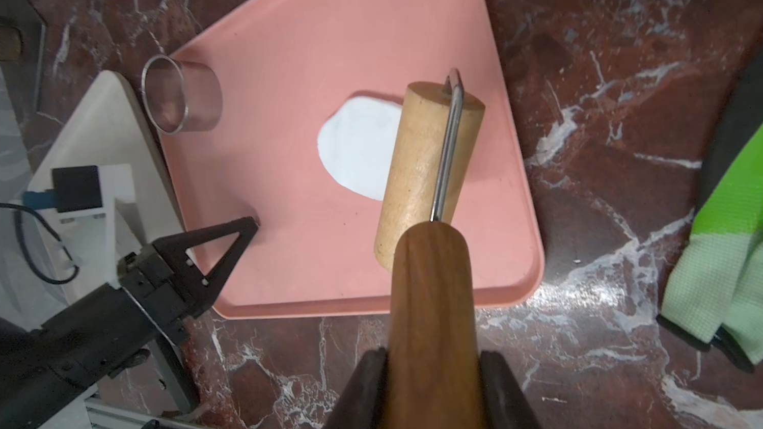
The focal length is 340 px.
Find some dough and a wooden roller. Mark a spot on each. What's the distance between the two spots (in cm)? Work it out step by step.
Dough: at (357, 135), depth ≈ 27.9 cm
Wooden roller: at (412, 177), depth ≈ 16.6 cm
Gap across the image ≈ 5.8 cm
Depth gap = 27.9 - 16.6 = 11.3 cm
Straight-line distance = √(gap across the image² + depth gap²) = √(5.8² + 11.3²) = 12.7 cm
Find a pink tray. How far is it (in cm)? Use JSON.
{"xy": [368, 22], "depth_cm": 26.6}
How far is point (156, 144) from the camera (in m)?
0.41
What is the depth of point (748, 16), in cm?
17.7
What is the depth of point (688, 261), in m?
0.19
